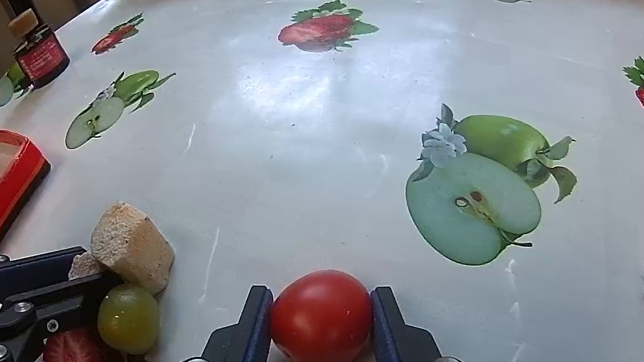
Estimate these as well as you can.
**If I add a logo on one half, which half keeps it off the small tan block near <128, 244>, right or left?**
Right.

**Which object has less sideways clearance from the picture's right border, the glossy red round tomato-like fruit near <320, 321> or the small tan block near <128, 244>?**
The glossy red round tomato-like fruit.

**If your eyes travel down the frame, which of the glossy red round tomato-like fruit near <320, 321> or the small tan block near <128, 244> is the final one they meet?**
The glossy red round tomato-like fruit.

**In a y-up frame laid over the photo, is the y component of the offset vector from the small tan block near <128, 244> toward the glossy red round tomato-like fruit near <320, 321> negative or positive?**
Negative.

